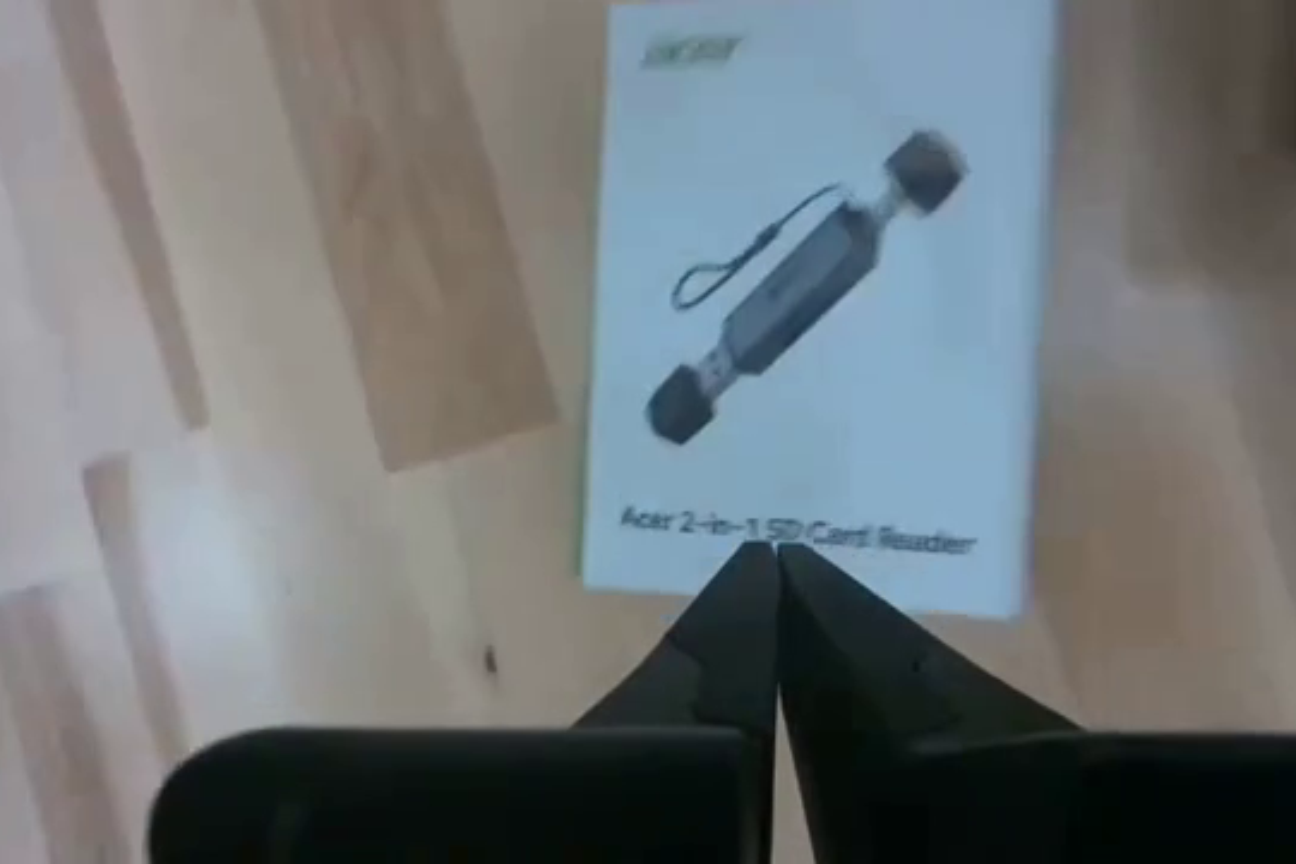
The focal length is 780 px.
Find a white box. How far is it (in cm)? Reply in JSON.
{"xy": [860, 452], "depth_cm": 15.8}
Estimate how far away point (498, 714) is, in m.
0.17
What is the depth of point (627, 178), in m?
0.17
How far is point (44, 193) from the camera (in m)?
0.20
